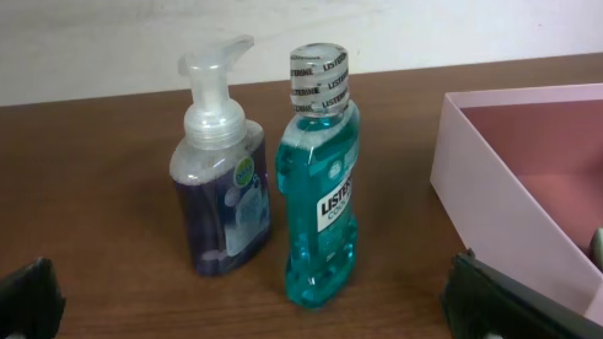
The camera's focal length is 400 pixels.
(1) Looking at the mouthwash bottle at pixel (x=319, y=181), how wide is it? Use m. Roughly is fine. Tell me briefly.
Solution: The true width of the mouthwash bottle at pixel (x=319, y=181) is 0.04 m.
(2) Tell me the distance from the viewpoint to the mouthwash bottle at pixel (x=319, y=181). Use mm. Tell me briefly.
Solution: The range from the camera to the mouthwash bottle at pixel (x=319, y=181) is 217 mm.
